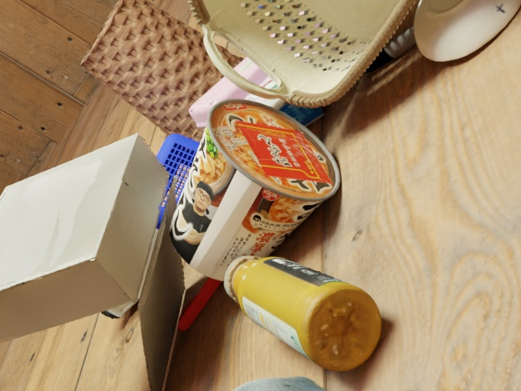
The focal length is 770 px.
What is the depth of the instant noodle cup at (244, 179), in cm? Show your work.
Opposite edges: (175, 250), (307, 128)
Physical span ≈ 15.5 cm
Apparent span = √((307 - 175)² + (250 - 128)²) = 180 px
Depth = focal length × physical span / apparent span = 770 × 15.5 / 180 = 66.3 cm
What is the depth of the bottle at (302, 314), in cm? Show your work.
Opposite edges: (234, 260), (374, 351)
Physical span ≈ 11.8 cm
Apparent span = √((374 - 234)² + (351 - 260)²) = 167 px
Depth = focal length × physical span / apparent span = 770 × 11.8 / 167 = 54.4 cm
